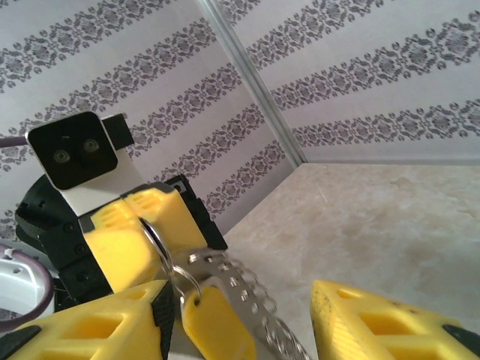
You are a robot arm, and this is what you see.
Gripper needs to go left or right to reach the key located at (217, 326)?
left
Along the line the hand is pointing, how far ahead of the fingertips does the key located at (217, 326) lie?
0.7 inches
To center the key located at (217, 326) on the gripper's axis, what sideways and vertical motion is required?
left 0.4 inches, down 1.5 inches
